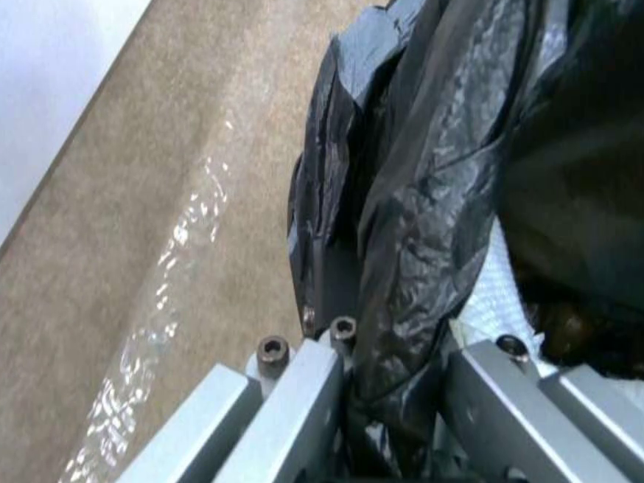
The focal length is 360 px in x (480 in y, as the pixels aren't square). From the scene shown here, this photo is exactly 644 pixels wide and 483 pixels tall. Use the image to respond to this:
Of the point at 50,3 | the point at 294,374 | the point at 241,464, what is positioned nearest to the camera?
the point at 241,464

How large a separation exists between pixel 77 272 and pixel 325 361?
0.42m

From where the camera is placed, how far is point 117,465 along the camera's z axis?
0.37 m

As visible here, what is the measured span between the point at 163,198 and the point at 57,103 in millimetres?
133

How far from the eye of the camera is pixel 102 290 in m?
0.41

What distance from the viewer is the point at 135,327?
412mm

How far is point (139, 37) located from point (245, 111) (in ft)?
0.57

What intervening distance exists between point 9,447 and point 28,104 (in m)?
0.25

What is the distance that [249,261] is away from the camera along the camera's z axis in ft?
1.55

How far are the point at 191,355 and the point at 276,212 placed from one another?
0.18 meters

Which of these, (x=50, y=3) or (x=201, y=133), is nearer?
(x=50, y=3)

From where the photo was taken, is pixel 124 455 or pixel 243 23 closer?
pixel 124 455

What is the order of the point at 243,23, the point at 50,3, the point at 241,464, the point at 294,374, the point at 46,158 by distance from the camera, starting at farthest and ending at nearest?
the point at 243,23
the point at 46,158
the point at 50,3
the point at 294,374
the point at 241,464

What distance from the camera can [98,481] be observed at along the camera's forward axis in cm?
36.0

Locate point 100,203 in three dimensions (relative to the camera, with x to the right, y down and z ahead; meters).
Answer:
(-0.270, -0.034, 0.443)

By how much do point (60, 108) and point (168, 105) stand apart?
129 mm

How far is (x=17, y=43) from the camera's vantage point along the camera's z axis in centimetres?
34.3

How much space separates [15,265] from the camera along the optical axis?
15.66 inches

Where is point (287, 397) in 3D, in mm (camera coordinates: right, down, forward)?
(-8, 27, 84)

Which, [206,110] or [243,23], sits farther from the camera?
[243,23]

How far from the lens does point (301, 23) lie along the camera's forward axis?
0.63 metres

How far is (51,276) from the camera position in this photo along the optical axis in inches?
15.92

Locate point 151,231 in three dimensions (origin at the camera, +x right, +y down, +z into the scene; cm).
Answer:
(-21.1, -0.9, 44.9)
